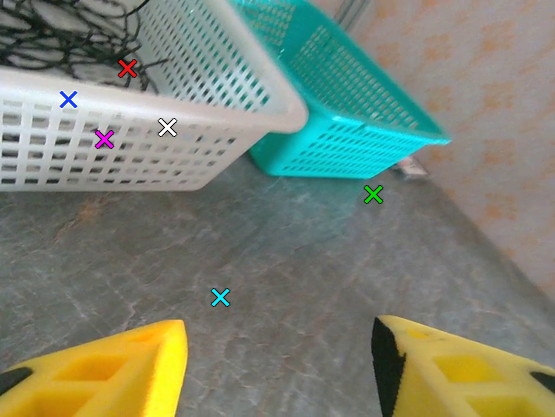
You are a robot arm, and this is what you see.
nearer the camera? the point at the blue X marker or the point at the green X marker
the point at the blue X marker

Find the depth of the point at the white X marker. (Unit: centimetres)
18.2 centimeters

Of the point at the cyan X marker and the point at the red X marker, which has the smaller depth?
the point at the cyan X marker

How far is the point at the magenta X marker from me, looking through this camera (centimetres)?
17.7 centimeters

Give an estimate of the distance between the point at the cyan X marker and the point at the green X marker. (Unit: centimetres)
28.5 centimeters

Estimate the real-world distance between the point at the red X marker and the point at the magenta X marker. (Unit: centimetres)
19.0 centimeters

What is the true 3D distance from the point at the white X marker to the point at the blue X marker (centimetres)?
5.6 centimeters

